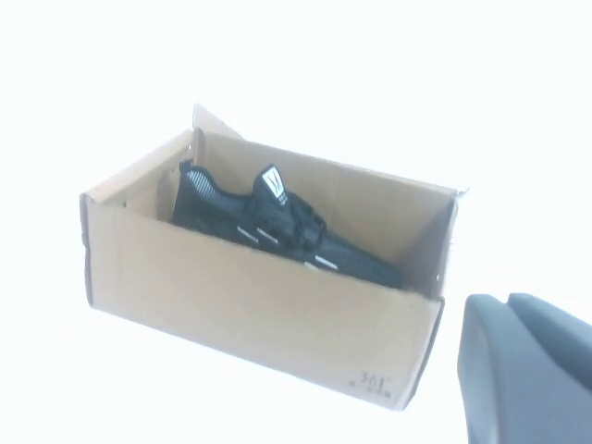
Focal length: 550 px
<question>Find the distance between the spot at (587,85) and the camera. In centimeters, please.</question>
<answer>68.1 centimeters</answer>
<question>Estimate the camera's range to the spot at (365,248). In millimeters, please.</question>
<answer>660 millimeters</answer>
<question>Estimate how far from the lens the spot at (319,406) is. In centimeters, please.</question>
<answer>47.8 centimeters</answer>
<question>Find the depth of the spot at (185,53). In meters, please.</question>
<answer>0.879 meters</answer>
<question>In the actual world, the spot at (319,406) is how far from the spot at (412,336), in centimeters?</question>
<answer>10.7 centimeters</answer>
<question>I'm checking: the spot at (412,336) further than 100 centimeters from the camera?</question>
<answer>no</answer>
